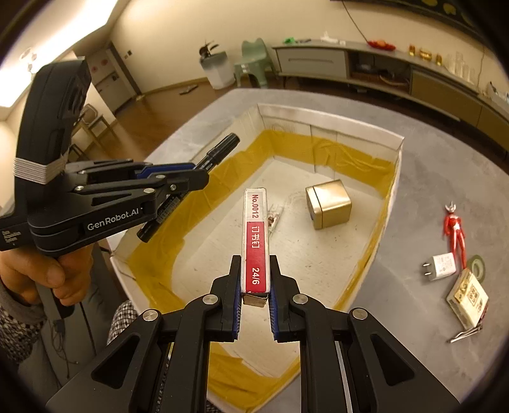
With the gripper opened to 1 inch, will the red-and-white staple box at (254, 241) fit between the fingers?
Yes
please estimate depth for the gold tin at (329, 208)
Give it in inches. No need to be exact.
9 inches
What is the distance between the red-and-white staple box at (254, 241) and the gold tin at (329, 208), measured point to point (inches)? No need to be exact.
6 inches
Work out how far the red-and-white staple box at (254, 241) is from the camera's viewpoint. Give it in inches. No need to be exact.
4 inches
